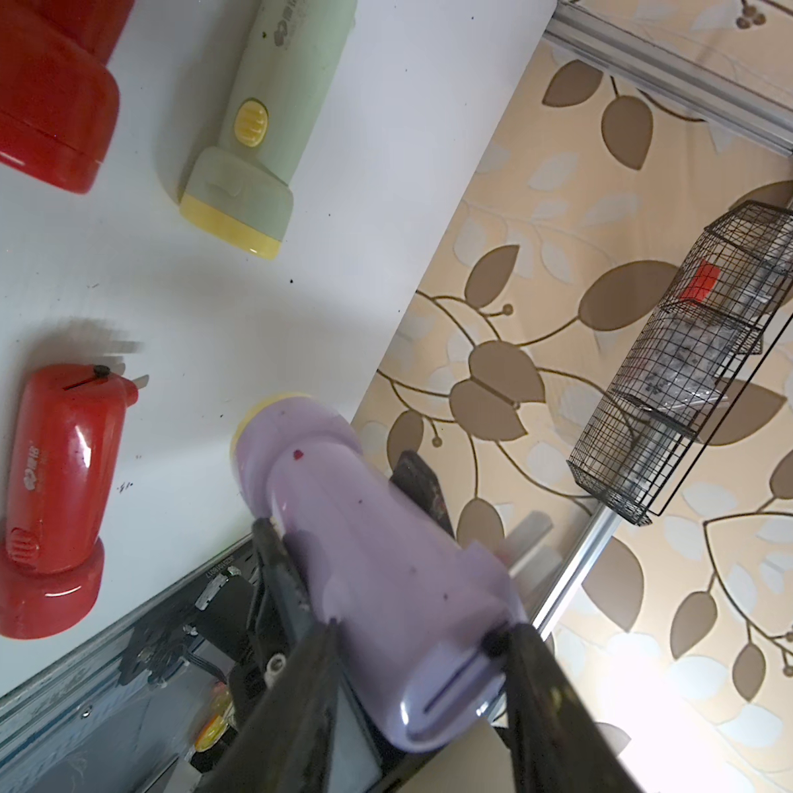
**Question:** Hey, is the red flashlight near <43, 573> within 3 in of your fingertips right now?
**Answer:** No

